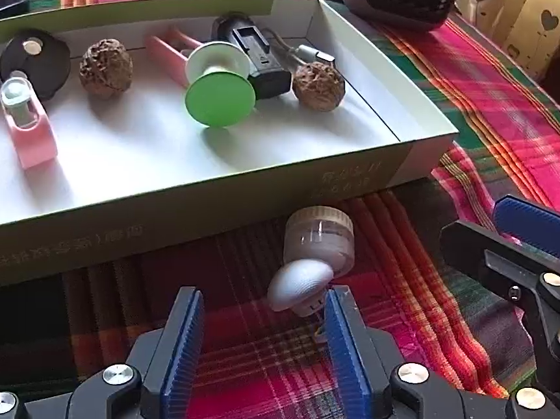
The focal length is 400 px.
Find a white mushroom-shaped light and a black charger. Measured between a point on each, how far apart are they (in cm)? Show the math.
White mushroom-shaped light: pixel (300, 284), depth ≈ 13.3 cm
Black charger: pixel (256, 54), depth ≈ 22.0 cm
Offset in the image plane ≈ 11.3 cm
Depth offset = 22.0 - 13.3 = 8.7 cm
Total distance = √(offset in the image plane² + depth offset²) = √(11.3² + 8.7²) = 14.3 cm
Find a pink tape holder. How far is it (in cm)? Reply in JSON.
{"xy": [28, 124], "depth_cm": 15.1}
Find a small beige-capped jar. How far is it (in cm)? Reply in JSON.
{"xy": [319, 239], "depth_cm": 14.2}
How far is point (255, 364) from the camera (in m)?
0.132
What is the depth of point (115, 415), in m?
0.068
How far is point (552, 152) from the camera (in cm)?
28.5
